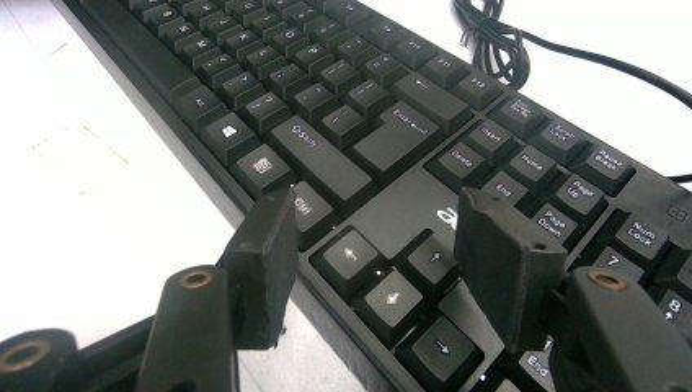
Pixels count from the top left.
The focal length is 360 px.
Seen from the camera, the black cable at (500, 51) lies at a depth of 19.9 cm.
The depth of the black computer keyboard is 14.2 cm.
